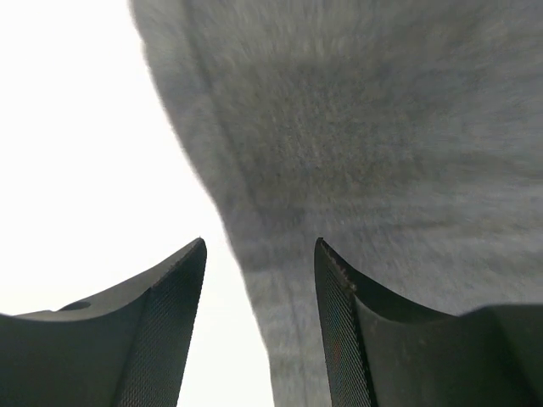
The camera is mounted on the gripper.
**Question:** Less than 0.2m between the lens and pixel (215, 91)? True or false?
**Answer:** True.

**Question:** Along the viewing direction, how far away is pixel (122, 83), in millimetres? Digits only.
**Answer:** 147

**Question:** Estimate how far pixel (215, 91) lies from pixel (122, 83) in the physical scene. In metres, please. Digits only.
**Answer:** 0.043

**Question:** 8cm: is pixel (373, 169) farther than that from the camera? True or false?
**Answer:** True.

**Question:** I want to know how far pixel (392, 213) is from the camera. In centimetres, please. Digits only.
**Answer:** 16.2

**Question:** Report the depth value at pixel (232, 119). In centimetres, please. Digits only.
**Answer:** 14.8

